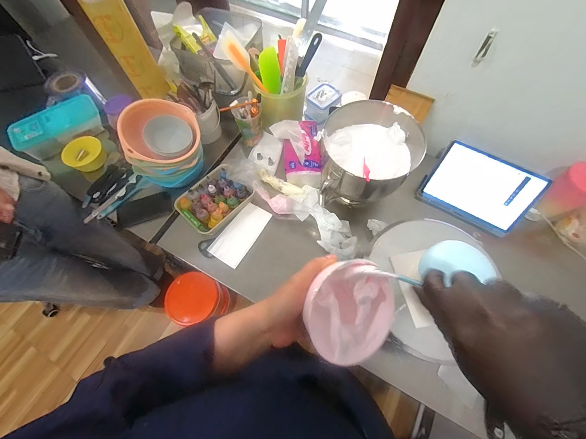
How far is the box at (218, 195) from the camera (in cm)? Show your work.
Edges: (179, 214), (228, 165)
Real span: about 20.1 cm
Apparent span = sqrt((228 - 179)^2 + (214 - 165)^2) = 69 px
Focal length: about 250 px
Depth = focal length * real span / apparent span = 250 * 20.1 / 69 = 72.8 cm
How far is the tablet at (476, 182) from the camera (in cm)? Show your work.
Edges: (435, 165), (529, 210)
Real span: about 28.8 cm
Apparent span = sqrt((529 - 435)^2 + (210 - 165)^2) = 104 px
Depth = focal length * real span / apparent span = 250 * 28.8 / 104 = 69.2 cm
